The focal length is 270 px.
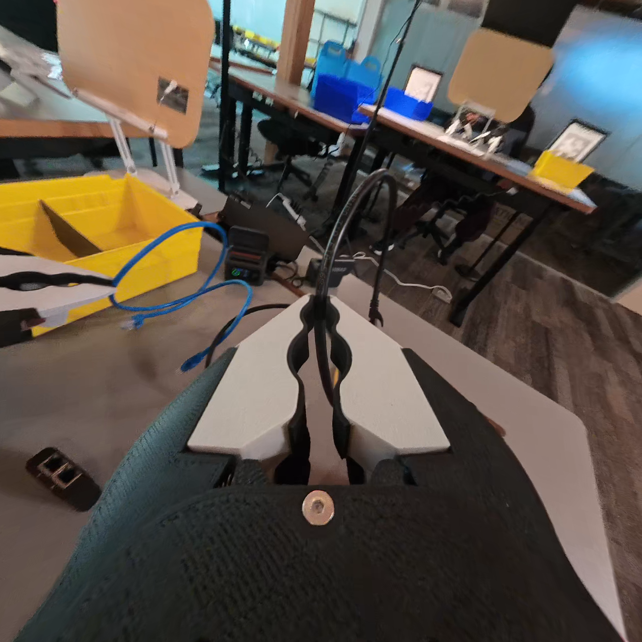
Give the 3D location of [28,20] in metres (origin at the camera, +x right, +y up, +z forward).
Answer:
(-1.491, 1.530, 1.372)

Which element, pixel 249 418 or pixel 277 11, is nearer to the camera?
pixel 249 418

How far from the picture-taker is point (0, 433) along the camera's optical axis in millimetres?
279

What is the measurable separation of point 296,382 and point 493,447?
0.05 metres

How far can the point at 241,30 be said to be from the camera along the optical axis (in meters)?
3.67

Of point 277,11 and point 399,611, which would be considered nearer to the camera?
point 399,611

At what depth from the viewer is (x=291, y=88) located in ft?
6.70

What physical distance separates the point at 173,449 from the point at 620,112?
155.94 inches

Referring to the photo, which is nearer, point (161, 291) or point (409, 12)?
point (161, 291)

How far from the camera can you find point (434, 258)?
2.49 m

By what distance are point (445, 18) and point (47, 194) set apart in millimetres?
3926

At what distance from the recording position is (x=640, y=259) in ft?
9.10

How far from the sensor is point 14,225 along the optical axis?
0.43 metres

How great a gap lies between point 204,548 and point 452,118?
212.2 cm

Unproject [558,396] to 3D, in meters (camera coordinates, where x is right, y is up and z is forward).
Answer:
(1.422, -0.453, 1.610)

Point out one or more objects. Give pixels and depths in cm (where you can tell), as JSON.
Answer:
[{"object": "small black switch", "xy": [59, 475], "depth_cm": 23.3}, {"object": "small screen", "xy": [244, 273], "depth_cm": 52.1}, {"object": "yellow bin", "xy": [114, 222], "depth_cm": 52.9}, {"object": "blue cord", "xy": [189, 226]}, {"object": "black ethernet cord", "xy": [347, 208]}]

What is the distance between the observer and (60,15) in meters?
0.52

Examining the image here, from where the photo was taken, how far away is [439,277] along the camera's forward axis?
2256 millimetres
